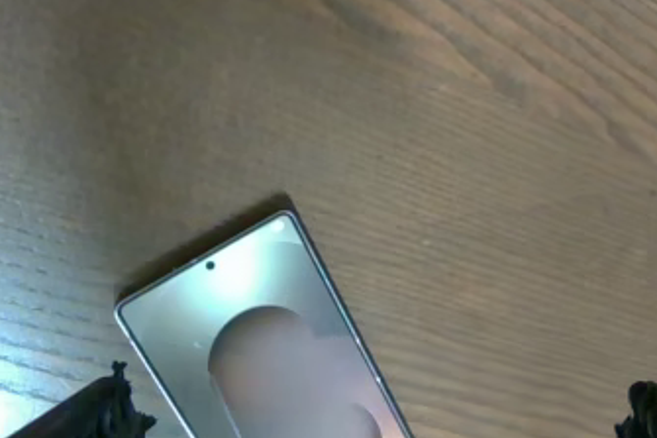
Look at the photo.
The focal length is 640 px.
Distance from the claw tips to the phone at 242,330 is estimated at 0.18 m.
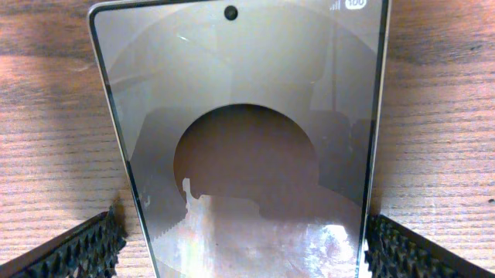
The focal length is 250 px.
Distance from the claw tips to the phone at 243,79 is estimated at 0.06 m.
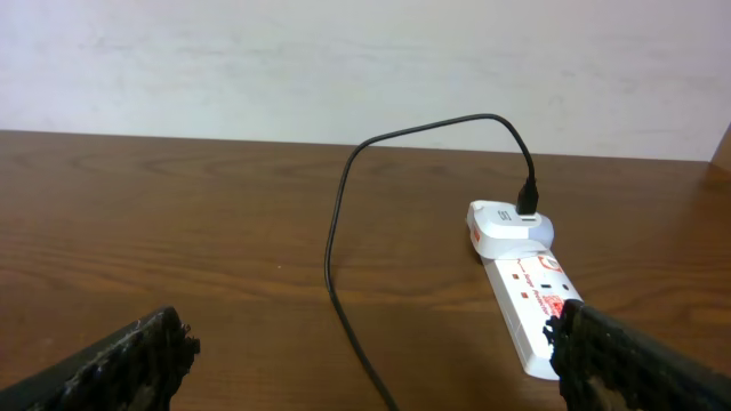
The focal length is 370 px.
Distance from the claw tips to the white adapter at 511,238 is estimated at 0.27 m.
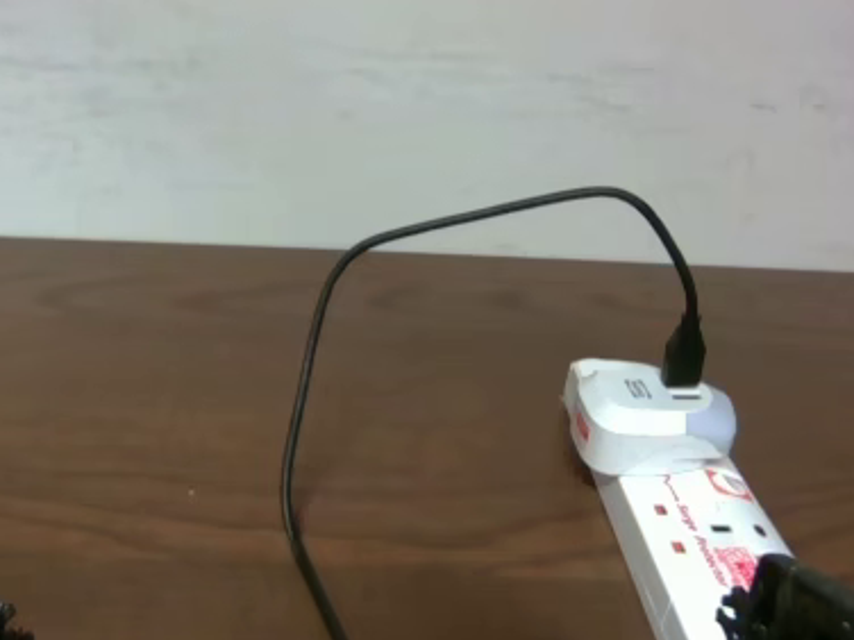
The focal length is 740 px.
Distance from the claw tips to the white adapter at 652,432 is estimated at 0.27 m.
